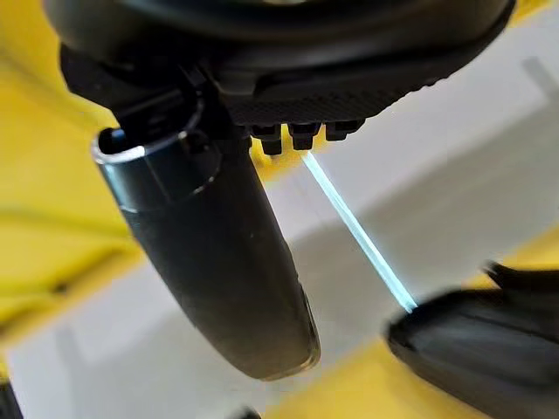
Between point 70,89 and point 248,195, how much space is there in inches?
1.33

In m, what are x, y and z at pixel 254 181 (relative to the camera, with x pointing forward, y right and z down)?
(0.057, -0.005, -0.008)

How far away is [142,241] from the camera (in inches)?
2.12

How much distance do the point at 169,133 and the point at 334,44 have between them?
0.098 ft

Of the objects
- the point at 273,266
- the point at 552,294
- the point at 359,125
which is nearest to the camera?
the point at 273,266

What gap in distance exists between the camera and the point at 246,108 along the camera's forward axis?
55 mm

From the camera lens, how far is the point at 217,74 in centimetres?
4.4

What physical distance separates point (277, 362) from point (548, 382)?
232 millimetres

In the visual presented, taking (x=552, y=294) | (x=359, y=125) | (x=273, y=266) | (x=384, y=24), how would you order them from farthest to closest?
(x=552, y=294), (x=359, y=125), (x=273, y=266), (x=384, y=24)

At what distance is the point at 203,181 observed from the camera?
0.05 meters

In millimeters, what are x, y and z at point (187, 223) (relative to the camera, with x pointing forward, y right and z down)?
(51, -17, 1)

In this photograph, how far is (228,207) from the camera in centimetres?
5.2

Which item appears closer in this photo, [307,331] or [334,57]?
[334,57]

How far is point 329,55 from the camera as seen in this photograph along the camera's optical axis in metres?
0.04

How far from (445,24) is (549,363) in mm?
276

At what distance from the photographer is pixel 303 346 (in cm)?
8.0

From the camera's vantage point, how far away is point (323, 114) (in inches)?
2.29

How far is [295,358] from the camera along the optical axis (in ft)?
0.27

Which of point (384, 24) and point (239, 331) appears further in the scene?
point (239, 331)

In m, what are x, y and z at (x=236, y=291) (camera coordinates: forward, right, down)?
(0.061, -0.010, 0.017)

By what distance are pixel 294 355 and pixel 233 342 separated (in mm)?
21

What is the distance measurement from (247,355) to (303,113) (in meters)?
0.07

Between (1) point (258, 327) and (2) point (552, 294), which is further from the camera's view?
(2) point (552, 294)
